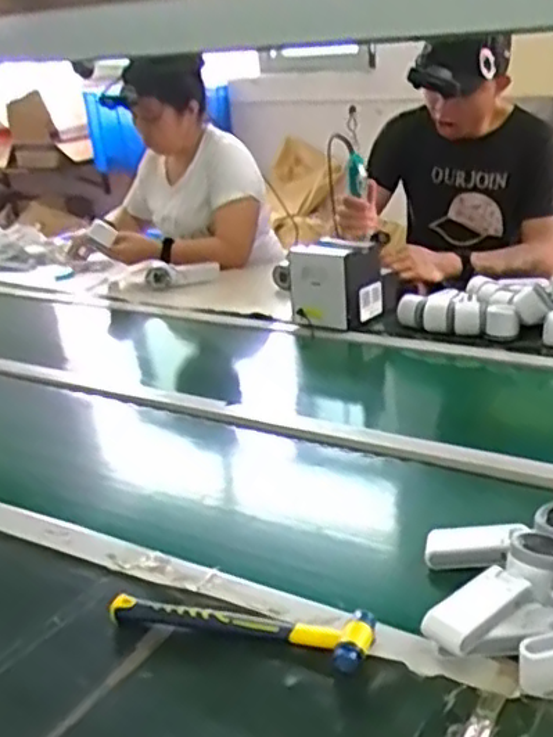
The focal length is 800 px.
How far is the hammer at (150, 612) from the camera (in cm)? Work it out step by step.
Edges: (111, 620), (374, 640)
True size across the line of sight ≈ 23.9 cm
Size in pixels = √((374 - 111)² + (640 - 620)²) = 264 px
Distance from the camera = focal length × true size / size in pixels = 800 × 23.9 / 264 = 72.4 cm
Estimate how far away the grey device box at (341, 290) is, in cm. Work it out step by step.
Edges: (289, 285), (384, 285)
True size across the line of sight ≈ 18.0 cm
Size in pixels = 384 - 289 = 95 px
Distance from the camera = focal length × true size / size in pixels = 800 × 18.0 / 95 = 151.6 cm
